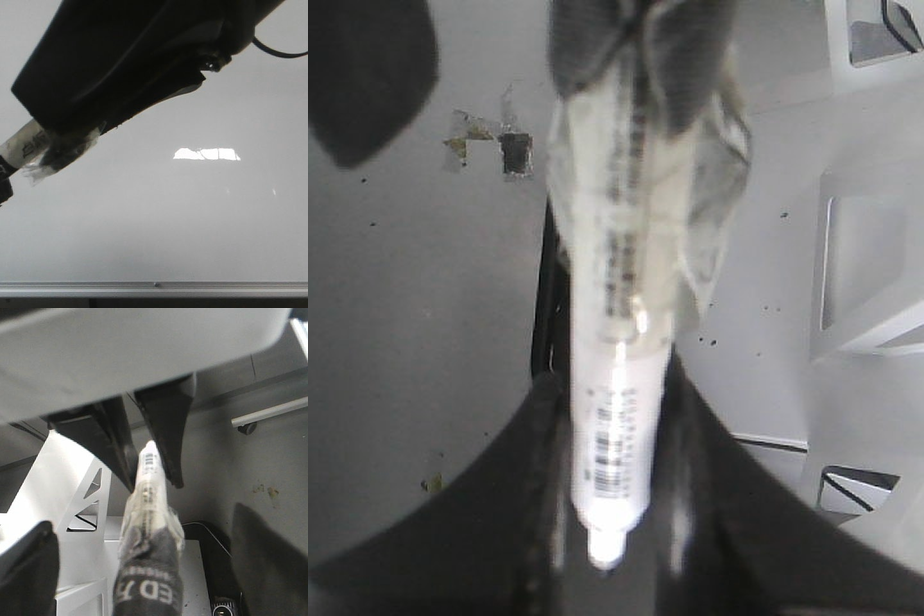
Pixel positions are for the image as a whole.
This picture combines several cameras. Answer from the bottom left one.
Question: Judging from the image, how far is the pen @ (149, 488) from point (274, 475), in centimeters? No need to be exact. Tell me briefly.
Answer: Straight line: 98 cm.

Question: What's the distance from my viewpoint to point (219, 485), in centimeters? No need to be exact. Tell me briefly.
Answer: Somewhere near 111 cm.

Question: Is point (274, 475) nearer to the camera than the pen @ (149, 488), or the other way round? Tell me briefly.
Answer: The pen @ (149, 488) is the nearer one.

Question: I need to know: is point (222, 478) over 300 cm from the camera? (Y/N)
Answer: N

